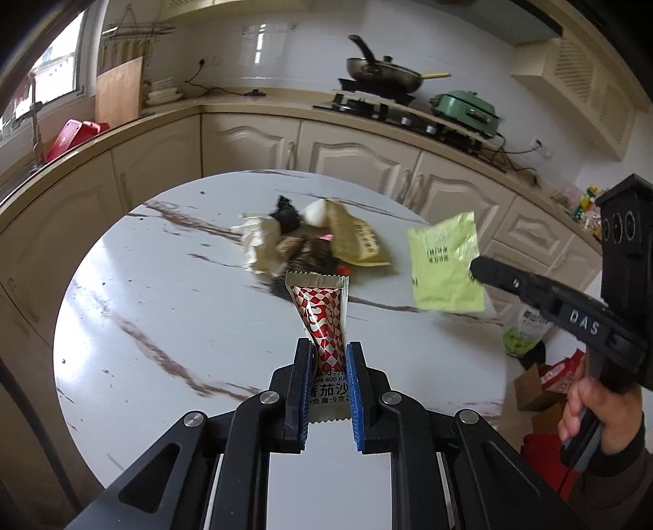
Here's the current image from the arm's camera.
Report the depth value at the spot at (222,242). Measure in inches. 12.2 inches
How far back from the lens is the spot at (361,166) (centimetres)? 78.8 centimetres
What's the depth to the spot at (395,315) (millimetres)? 273 millimetres
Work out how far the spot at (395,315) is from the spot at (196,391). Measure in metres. 0.210 metres
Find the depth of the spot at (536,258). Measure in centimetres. 85.0 centimetres
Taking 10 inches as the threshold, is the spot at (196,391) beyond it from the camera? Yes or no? No
